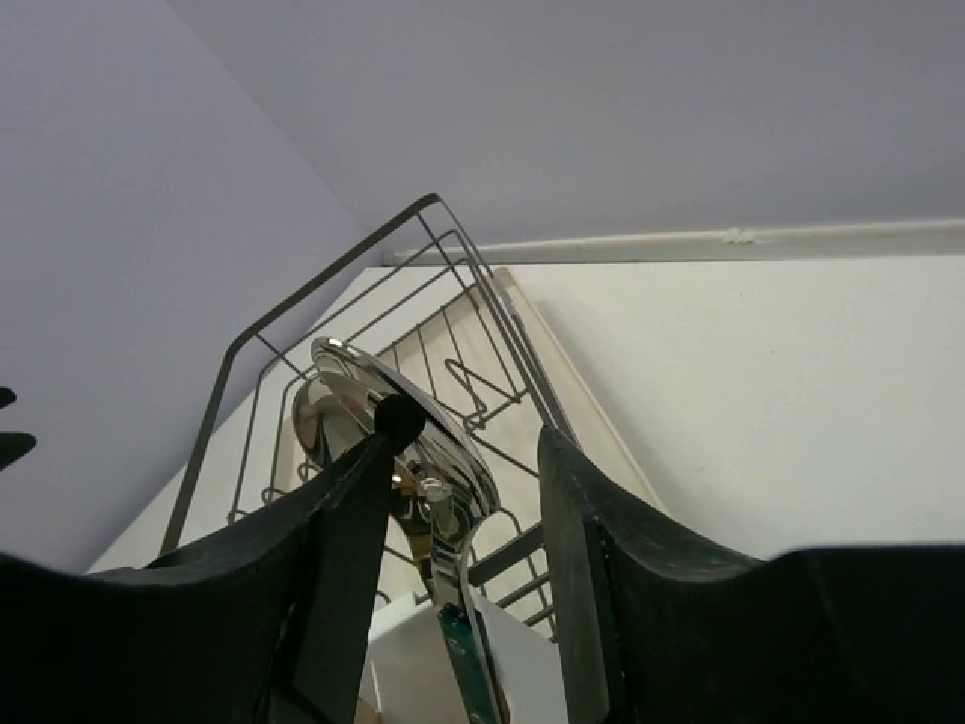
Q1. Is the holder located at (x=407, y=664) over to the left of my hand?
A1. Yes

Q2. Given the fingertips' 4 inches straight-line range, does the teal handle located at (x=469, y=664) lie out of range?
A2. No

